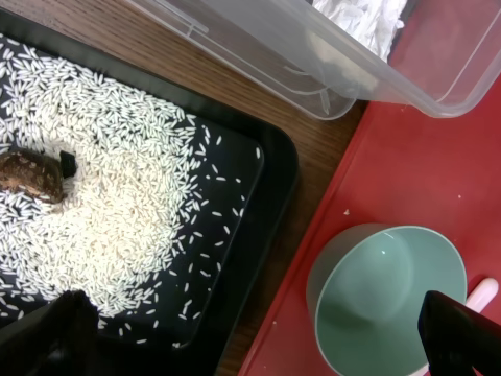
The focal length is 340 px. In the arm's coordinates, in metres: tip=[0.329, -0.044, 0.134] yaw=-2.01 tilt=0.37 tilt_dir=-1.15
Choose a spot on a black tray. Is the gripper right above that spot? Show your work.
Black tray: pixel (268, 175)
Going straight down, the gripper lands at: (205, 202)
Gap right in the picture: about 0.044 m
Gap up in the picture: about 0.017 m
Picture right, in the arm's axes = (cos(yaw), sin(yaw)) = (cos(-2.01), sin(-2.01)) = (-0.425, -0.905)
Picture up, in the arm's axes = (-sin(yaw), cos(yaw)) = (0.905, -0.425)
Move = gap right * picture right + gap up * picture up = 0.044 * (-0.425, -0.905) + 0.017 * (0.905, -0.425) = (-0.003, -0.047) m
Goal = tip + move = (0.329, -0.044) + (-0.003, -0.047) = (0.326, -0.091) m
Distance to move = sqrt((-0.003)^2 + (-0.047)^2) = 0.047 m
Lined up (within 0.02 m)? 0.047 >= 0.02, so no
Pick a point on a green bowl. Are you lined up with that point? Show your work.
Green bowl: pixel (381, 264)
Going straight down, the gripper lands at: (205, 202)
Gap right in the picture: about 0.141 m
Gap up in the picture: about -0.058 m
Picture right, in the arm's axes = (cos(yaw), sin(yaw)) = (cos(-2.01), sin(-2.01)) = (-0.425, -0.905)
Picture up, in the arm's axes = (-sin(yaw), cos(yaw)) = (0.905, -0.425)
Move = gap right * picture right + gap up * picture up = 0.141 * (-0.425, -0.905) + (-0.058) * (0.905, -0.425) = (-0.112, -0.103) m
Goal = tip + move = (0.329, -0.044) + (-0.112, -0.103) = (0.217, -0.147) m
Distance to move = sqrt((-0.112)^2 + (-0.103)^2) = 0.152 m
Lined up (within 0.02 m)? 0.152 >= 0.02, so no
